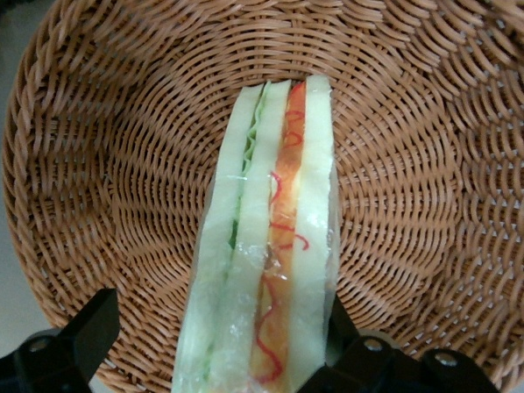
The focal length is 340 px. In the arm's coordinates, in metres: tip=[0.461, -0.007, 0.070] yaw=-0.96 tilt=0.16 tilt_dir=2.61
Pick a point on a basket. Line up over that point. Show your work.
Basket: pixel (121, 147)
Where the gripper would land: (220, 296)
Gap right in the image ~ -0.075 m
Gap up in the image ~ 0.064 m
Image right, in the arm's axes = (cos(yaw), sin(yaw)) = (cos(-0.96), sin(-0.96)) = (0.574, -0.819)
Image up, in the arm's axes = (-sin(yaw), cos(yaw)) = (0.819, 0.574)
Move = gap right * image right + gap up * image up = -0.075 * (0.574, -0.819) + 0.064 * (0.819, 0.574) = (0.009, 0.098) m
Target = tip + move = (0.461, -0.007) + (0.009, 0.098) = (0.470, 0.091) m
Distance to move = sqrt(0.009**2 + 0.098**2) = 0.098 m
Lined up before the move (within 0.02 m)? 0.098 >= 0.02, so no
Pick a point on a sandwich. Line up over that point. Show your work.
Sandwich: pixel (269, 235)
Where the gripper would land: (220, 296)
Gap right in the image ~ 0.024 m
Gap up in the image ~ 0.039 m
Image right, in the arm's axes = (cos(yaw), sin(yaw)) = (cos(-0.96), sin(-0.96)) = (0.574, -0.819)
Image up, in the arm's axes = (-sin(yaw), cos(yaw)) = (0.819, 0.574)
Move = gap right * image right + gap up * image up = 0.024 * (0.574, -0.819) + 0.039 * (0.819, 0.574) = (0.046, 0.003) m
Target = tip + move = (0.461, -0.007) + (0.046, 0.003) = (0.507, -0.004) m
Distance to move = sqrt(0.046**2 + 0.003**2) = 0.046 m
Lined up before the move (within 0.02 m)? 0.046 >= 0.02, so no
